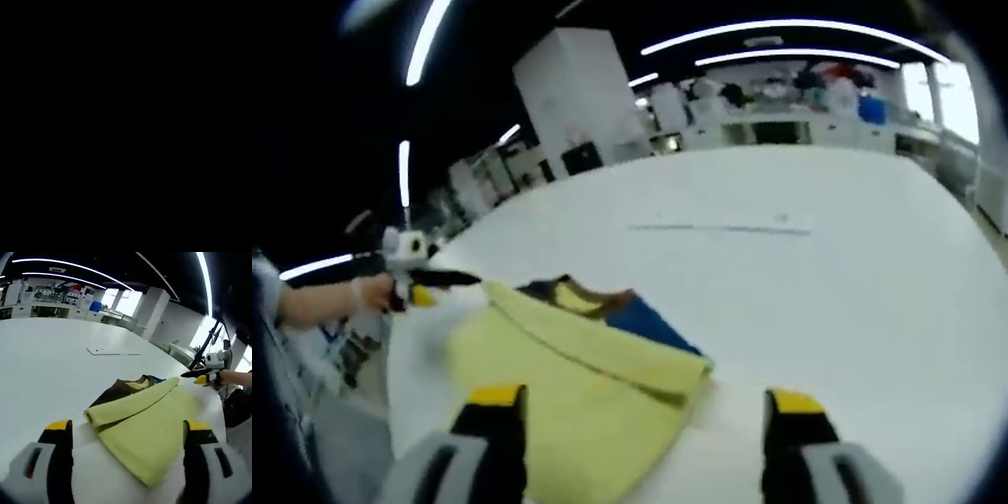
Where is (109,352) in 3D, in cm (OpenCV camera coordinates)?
(-6.8, -10.3, 42.9)

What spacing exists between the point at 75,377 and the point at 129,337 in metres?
0.659

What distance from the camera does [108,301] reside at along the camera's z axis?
564.2cm

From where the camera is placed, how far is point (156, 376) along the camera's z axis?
1.383 feet

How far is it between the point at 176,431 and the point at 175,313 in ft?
18.084

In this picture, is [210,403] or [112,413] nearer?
[112,413]

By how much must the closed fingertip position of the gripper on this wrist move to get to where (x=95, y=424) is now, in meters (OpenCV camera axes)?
(-0.045, 0.022, 0.027)

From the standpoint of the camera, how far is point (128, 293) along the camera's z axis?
16.293ft

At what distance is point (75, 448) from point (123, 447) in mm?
71

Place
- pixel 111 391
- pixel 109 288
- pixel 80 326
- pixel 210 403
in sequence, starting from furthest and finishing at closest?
1. pixel 109 288
2. pixel 80 326
3. pixel 210 403
4. pixel 111 391

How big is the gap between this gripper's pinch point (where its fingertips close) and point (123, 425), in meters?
0.069

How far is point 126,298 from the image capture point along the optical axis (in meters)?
5.107

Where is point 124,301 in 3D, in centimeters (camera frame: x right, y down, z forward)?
(-11.3, -436.6, 521.0)

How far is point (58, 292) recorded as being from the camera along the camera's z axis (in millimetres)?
3435

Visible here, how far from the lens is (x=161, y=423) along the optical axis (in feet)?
0.726

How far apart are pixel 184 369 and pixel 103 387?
0.700 metres

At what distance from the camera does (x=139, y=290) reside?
4.530m

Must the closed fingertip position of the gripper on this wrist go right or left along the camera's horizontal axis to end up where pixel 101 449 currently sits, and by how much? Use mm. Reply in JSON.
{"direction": "left", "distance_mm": 34}

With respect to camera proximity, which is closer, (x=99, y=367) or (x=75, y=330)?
(x=99, y=367)

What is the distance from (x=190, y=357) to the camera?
6.148ft

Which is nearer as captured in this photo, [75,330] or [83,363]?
[83,363]

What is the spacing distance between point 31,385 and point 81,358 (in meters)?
0.176

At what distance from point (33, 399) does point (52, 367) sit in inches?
4.27

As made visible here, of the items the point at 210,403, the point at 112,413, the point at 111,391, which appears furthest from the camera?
the point at 210,403

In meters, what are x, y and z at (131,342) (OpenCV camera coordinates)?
(0.040, -0.235, 0.710)

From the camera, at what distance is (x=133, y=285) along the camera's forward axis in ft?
13.523

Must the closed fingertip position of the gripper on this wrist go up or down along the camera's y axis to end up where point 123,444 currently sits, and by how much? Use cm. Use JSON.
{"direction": "down", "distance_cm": 5.7}
